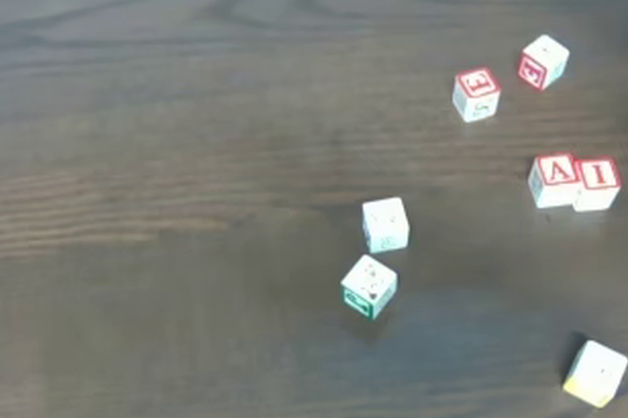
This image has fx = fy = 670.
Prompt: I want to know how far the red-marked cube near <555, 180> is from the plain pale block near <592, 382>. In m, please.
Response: 0.164 metres.

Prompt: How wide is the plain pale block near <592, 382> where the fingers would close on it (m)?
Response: 0.033 metres.

